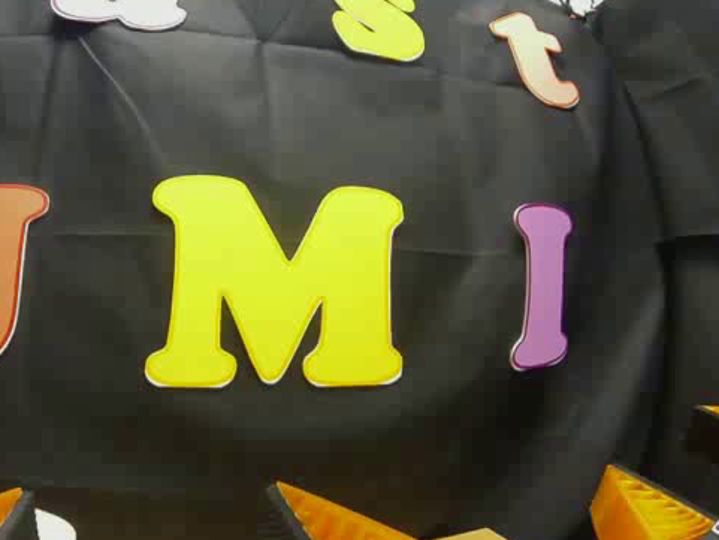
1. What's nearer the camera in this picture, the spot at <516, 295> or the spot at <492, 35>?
The spot at <516, 295>.
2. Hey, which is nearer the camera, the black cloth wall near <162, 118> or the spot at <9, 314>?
The spot at <9, 314>.
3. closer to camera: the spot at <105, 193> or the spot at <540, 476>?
The spot at <105, 193>.
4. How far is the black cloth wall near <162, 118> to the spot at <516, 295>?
24.8 inches.
